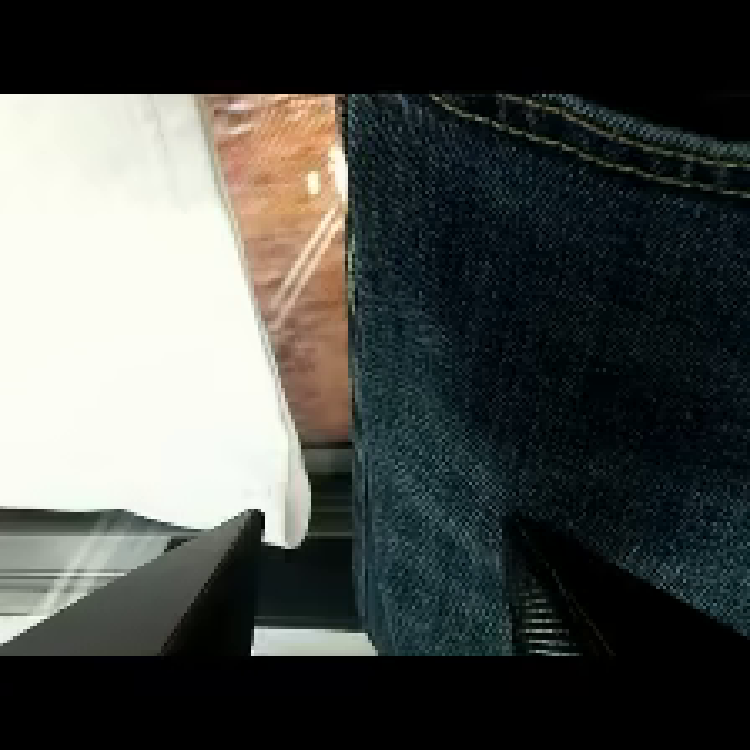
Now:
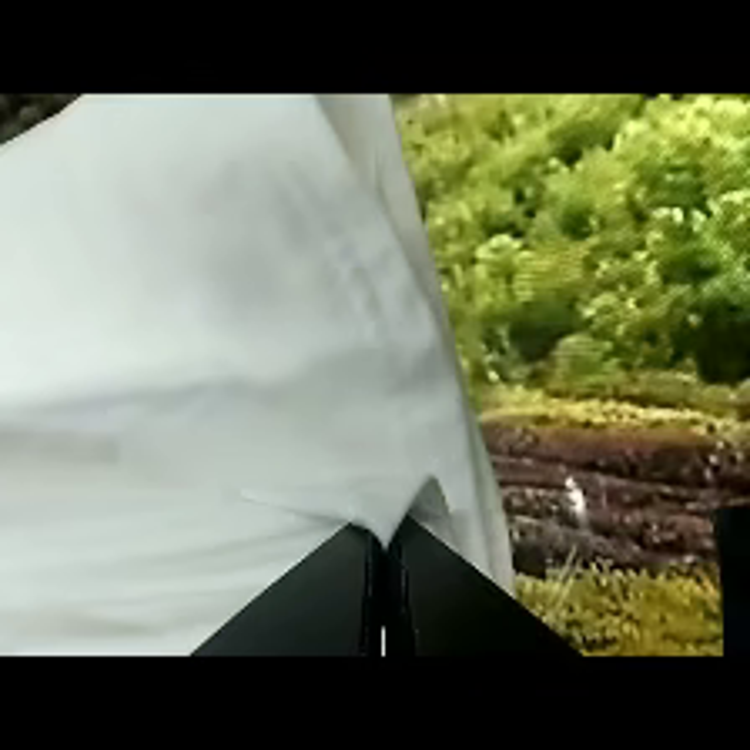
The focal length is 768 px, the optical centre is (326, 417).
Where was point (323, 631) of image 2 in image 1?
on the gripper
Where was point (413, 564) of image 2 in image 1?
on the gripper
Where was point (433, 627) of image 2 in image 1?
on the gripper
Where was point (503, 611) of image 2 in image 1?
on the gripper
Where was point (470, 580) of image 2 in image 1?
on the gripper
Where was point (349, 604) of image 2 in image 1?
on the gripper
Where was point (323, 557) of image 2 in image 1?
on the gripper
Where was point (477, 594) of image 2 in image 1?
on the gripper
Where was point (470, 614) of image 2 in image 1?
on the gripper
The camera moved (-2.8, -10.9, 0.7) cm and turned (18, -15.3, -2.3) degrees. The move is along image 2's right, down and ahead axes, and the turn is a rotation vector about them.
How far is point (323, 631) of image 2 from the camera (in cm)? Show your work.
In image 1: it moves with the camera, so can't triangulate
Depth ≈ 10.8 cm
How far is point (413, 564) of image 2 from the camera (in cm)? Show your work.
In image 1: it moves with the camera, so can't triangulate
Depth ≈ 13.5 cm
